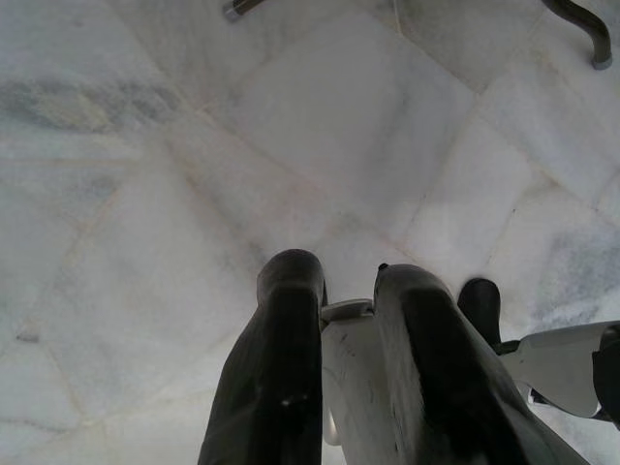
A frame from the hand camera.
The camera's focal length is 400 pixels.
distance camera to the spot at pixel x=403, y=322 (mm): 70
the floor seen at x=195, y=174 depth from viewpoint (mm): 618
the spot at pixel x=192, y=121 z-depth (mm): 618
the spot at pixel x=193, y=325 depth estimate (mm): 617
